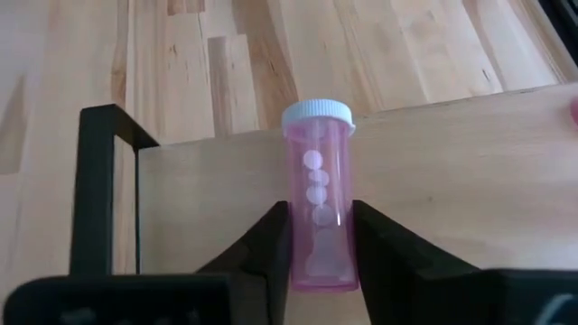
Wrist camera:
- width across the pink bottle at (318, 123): 0.8 in
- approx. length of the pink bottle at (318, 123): 2.4 in
